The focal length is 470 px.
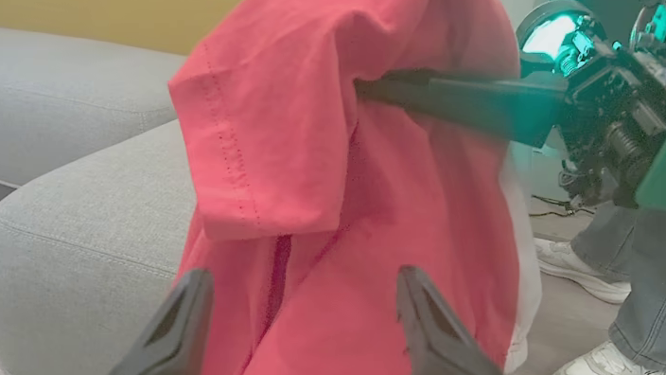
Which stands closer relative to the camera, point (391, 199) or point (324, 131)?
point (324, 131)

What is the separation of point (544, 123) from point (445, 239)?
0.207ft

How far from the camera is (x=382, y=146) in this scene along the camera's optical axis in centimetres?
18.4

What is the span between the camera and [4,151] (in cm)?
102.6

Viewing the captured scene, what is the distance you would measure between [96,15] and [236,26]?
1613 mm

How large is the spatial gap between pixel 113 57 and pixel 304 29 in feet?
4.000

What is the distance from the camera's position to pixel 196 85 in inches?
6.98

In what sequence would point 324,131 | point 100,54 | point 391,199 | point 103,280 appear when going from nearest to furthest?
point 324,131 < point 391,199 < point 103,280 < point 100,54

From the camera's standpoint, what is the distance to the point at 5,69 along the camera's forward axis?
104.2 centimetres

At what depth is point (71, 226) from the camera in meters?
0.491

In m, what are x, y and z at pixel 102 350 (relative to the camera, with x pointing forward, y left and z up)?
(0.488, 0.258, -0.181)

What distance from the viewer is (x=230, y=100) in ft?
0.553

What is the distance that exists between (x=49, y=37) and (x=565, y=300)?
154.3 cm

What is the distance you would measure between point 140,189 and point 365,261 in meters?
0.438

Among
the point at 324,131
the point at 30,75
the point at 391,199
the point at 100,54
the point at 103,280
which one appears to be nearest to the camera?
the point at 324,131

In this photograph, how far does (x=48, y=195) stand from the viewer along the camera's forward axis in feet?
1.730

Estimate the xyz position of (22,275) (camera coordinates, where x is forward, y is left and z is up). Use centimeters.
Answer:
(49.5, 35.1, -9.8)

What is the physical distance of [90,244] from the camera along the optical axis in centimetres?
47.8

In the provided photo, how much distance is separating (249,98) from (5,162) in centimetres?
114.1

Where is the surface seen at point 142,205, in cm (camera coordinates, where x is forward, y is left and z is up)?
(51.2, 21.7, -2.0)

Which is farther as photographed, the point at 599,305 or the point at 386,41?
the point at 599,305

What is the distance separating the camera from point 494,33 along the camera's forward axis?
0.611 feet

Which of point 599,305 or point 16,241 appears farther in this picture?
point 599,305
